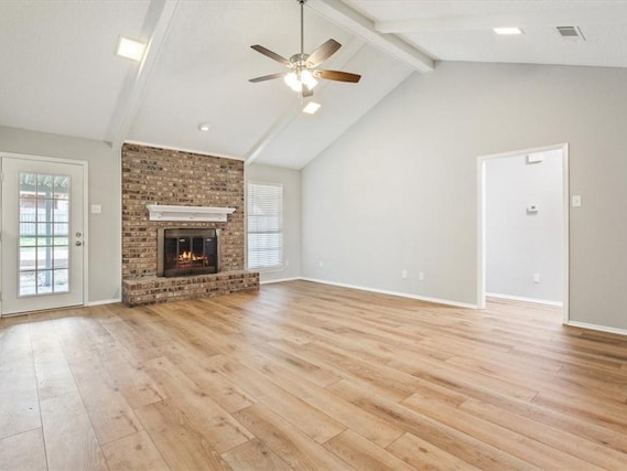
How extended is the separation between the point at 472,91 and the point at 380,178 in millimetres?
1882

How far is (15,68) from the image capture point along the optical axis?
11.8 feet

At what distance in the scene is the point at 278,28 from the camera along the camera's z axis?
13.0 feet

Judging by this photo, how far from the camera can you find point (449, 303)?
5102 mm

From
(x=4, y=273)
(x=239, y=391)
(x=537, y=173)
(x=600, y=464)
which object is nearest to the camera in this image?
(x=600, y=464)

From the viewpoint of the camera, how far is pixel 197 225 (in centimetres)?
611

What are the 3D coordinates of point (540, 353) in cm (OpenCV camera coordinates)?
(204, 106, 314)

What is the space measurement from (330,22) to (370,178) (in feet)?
8.92

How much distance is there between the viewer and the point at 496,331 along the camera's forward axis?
381 centimetres

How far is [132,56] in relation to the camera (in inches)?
146

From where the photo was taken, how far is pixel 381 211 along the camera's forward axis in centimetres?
605

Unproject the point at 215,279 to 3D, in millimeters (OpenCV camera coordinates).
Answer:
(-1655, 742, 5738)

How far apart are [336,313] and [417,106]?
350cm

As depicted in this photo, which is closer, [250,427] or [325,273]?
[250,427]

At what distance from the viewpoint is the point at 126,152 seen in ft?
17.5

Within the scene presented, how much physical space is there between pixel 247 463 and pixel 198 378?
1067 millimetres

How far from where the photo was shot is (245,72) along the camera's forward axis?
4518mm

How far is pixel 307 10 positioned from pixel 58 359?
4.29 metres

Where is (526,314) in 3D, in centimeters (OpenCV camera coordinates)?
(276, 103, 453)

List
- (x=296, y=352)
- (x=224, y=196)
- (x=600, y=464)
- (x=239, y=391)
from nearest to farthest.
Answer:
(x=600, y=464) < (x=239, y=391) < (x=296, y=352) < (x=224, y=196)

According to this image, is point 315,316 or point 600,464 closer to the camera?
point 600,464

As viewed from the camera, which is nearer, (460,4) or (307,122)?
(460,4)

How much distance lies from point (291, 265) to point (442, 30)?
17.1 feet
